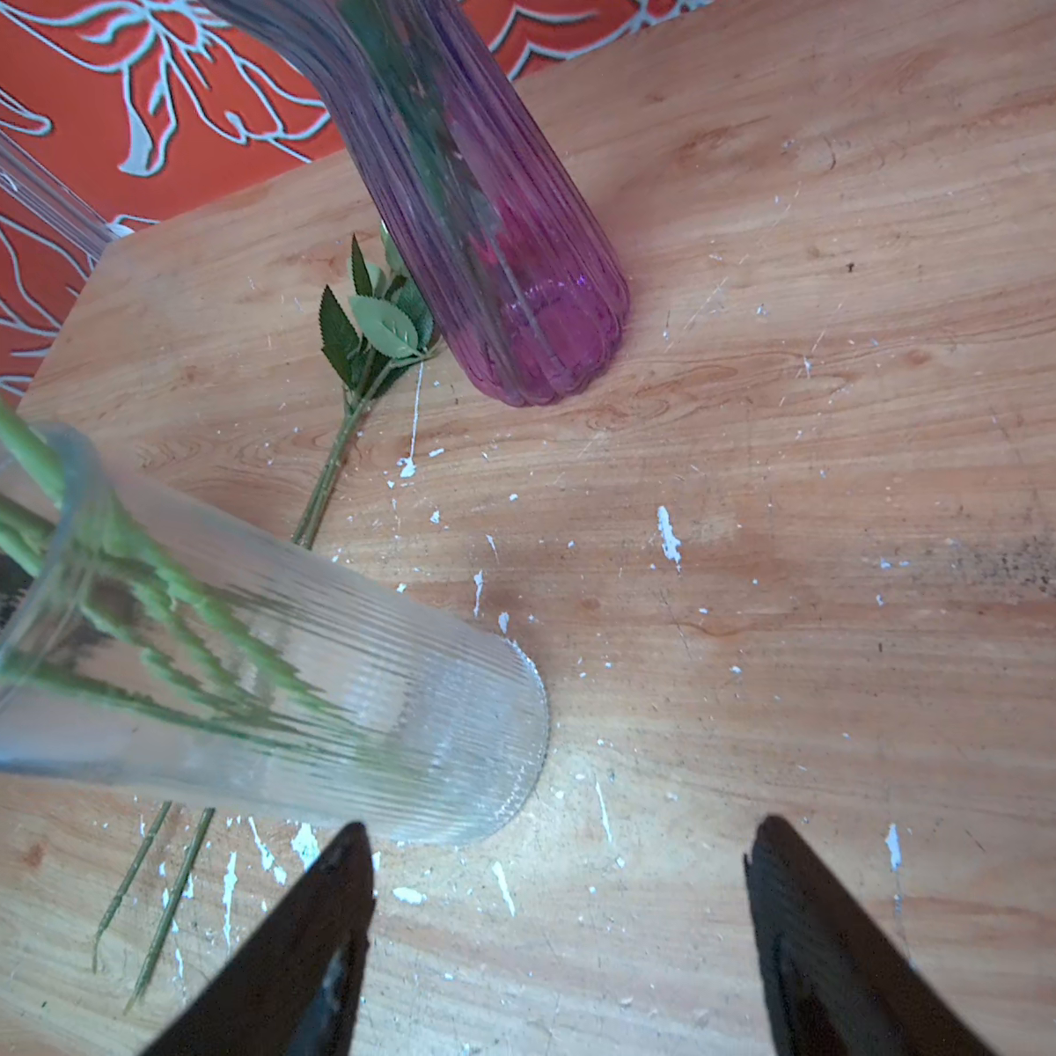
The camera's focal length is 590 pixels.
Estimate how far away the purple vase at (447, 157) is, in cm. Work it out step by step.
Real size ~ 7.5 cm
Edge pixels: (377, 206), (522, 105)
Apparent size = sqrt((522 - 377)**2 + (206 - 105)**2) = 177 px
Distance from the camera = focal length * real size / apparent size = 590 * 7.5 / 177 = 25.0 cm
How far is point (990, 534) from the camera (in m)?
0.228
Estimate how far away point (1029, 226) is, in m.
0.274
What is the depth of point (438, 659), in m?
0.204
